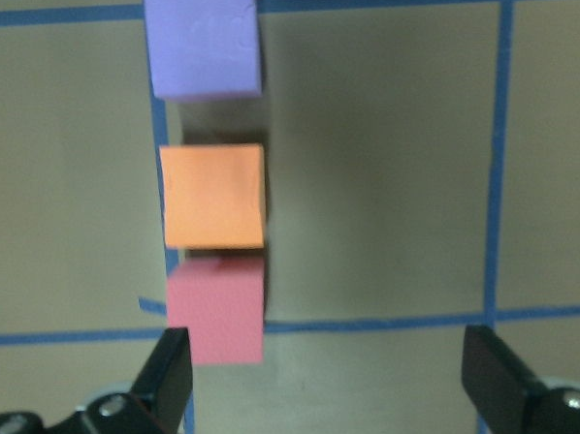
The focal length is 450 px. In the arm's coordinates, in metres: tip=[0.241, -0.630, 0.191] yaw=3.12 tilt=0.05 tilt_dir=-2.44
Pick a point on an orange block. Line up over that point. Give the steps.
Orange block: pixel (213, 183)
Going straight down, the gripper lands at: (306, 236)
Error right in the image ≈ -0.057 m
Error up in the image ≈ 0.045 m
Image right, in the arm's axes = (cos(yaw), sin(yaw)) = (cos(3.12), sin(3.12)) = (-1.000, 0.022)
Image up, in the arm's axes = (-sin(yaw), cos(yaw)) = (-0.022, -1.000)
Move = error right * image right + error up * image up = -0.057 * (-1.000, 0.022) + 0.045 * (-0.022, -1.000) = (0.056, -0.046) m
Target = tip + move = (0.241, -0.630) + (0.056, -0.046) = (0.297, -0.676) m
Distance to move = sqrt(0.056^2 + (-0.046)^2) = 0.072 m
Lined up before moving (within 0.02 m)? 0.072 >= 0.02, so no
